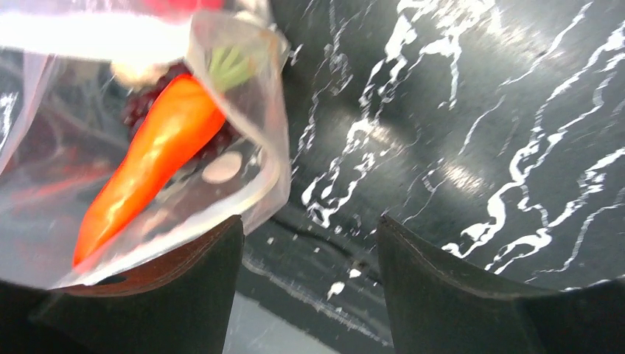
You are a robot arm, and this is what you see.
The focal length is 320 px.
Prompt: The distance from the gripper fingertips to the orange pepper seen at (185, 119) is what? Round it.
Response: 4 inches

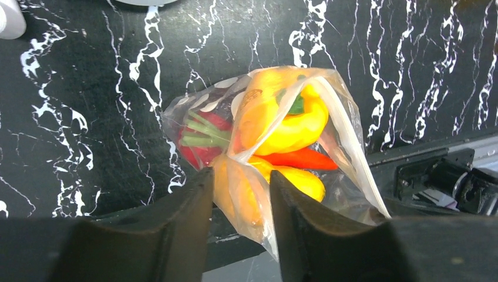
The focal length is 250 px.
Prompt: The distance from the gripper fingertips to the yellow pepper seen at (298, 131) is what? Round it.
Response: 3 inches

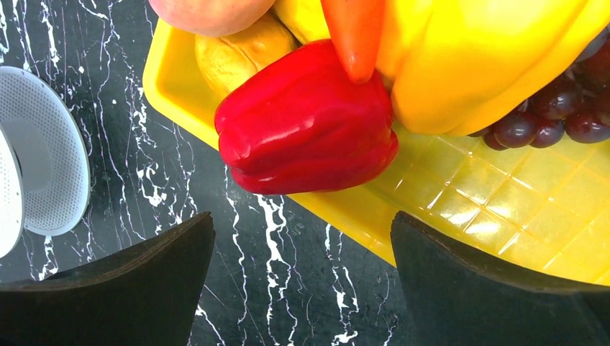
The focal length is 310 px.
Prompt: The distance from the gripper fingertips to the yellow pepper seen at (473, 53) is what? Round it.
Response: 4 inches

